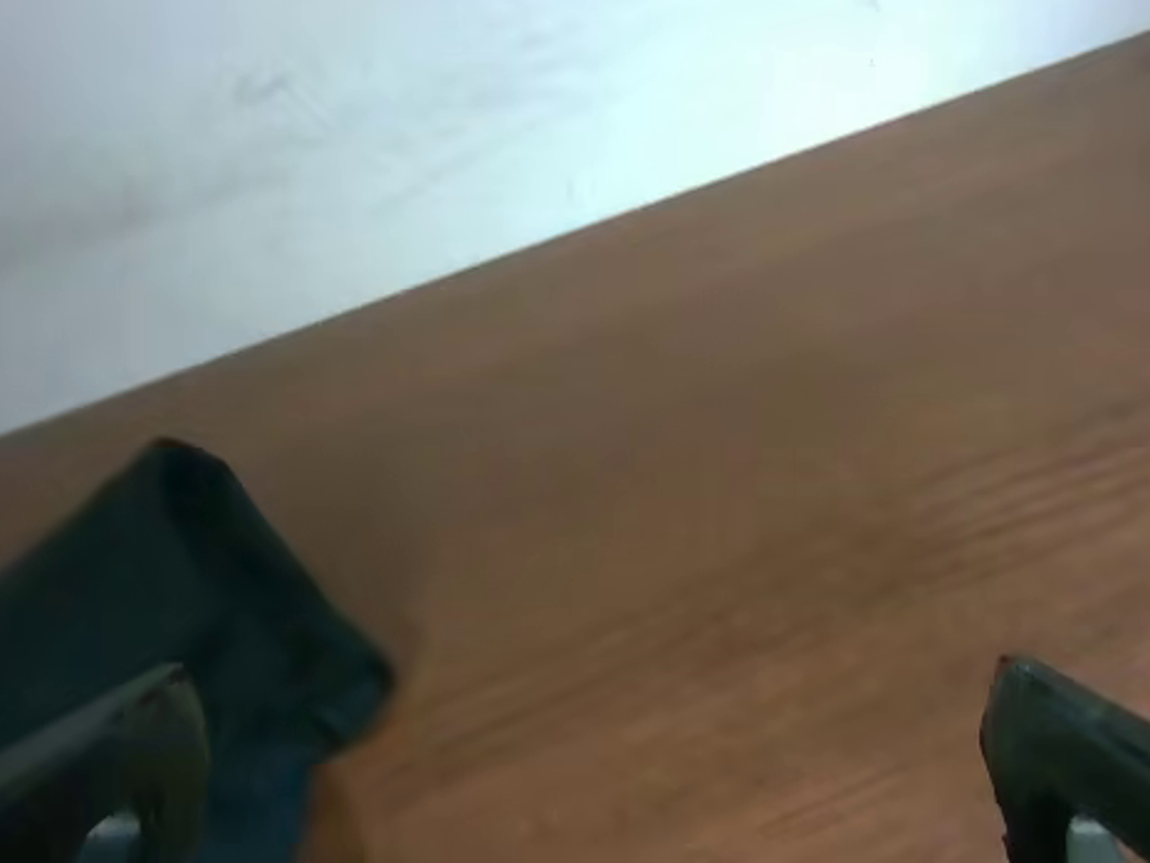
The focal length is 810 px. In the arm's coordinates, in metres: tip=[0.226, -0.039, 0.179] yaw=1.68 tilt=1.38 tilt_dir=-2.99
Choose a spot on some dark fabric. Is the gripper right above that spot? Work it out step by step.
Dark fabric: at (161, 582)
Spot straight below the gripper: below the image
Gap right in the image ~ -0.211 m
Gap up in the image ~ 0.163 m
Image right, in the arm's axes = (cos(yaw), sin(yaw)) = (cos(1.68), sin(1.68)) = (-0.109, 0.994)
Image up, in the arm's axes = (-sin(yaw), cos(yaw)) = (-0.994, -0.109)
Move = gap right * image right + gap up * image up = -0.211 * (-0.109, 0.994) + 0.163 * (-0.994, -0.109) = (-0.139, -0.228) m
Target = tip + move = (0.226, -0.039) + (-0.139, -0.228) = (0.087, -0.267) m
Length of the move = sqrt((-0.139)**2 + (-0.228)**2) = 0.267 m
Lined up (within 0.02 m)? 0.267 >= 0.02, so no
